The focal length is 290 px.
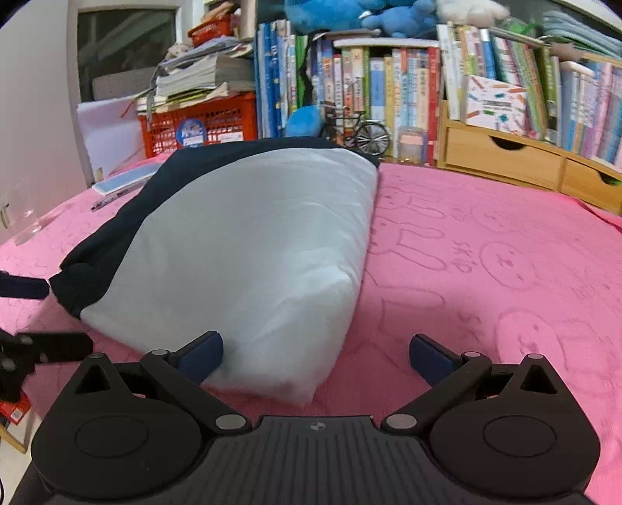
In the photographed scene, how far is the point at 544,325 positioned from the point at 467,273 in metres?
0.076

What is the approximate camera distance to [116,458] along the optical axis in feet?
0.120

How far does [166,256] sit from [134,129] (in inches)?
26.71

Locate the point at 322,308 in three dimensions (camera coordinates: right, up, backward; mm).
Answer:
(3, -20, -140)

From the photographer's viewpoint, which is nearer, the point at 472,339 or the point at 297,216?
the point at 472,339

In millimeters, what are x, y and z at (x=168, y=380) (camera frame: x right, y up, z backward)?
(-41, -31, -69)

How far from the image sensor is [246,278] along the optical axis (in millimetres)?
162

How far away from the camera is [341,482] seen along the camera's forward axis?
0.040 metres

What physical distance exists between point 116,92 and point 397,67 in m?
0.680

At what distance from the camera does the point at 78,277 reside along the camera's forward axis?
16.7 cm

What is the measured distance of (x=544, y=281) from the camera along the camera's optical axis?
19.6 centimetres

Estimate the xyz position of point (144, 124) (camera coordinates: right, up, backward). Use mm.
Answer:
(-460, 381, -610)

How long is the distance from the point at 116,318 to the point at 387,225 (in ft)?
0.802

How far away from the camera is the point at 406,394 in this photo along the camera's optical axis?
130 mm

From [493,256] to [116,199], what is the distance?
1.805ft

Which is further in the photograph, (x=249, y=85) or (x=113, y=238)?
(x=249, y=85)

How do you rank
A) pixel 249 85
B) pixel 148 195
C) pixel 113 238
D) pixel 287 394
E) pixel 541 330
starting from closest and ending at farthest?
pixel 287 394
pixel 541 330
pixel 113 238
pixel 148 195
pixel 249 85

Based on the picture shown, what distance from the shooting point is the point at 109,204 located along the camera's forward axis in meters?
0.396

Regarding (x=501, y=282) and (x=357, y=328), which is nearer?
(x=357, y=328)

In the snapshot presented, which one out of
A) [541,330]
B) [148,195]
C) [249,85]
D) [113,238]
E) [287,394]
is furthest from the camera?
[249,85]

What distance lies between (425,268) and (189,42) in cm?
81.4

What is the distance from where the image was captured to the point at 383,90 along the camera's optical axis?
1.559ft

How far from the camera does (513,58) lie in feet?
1.149
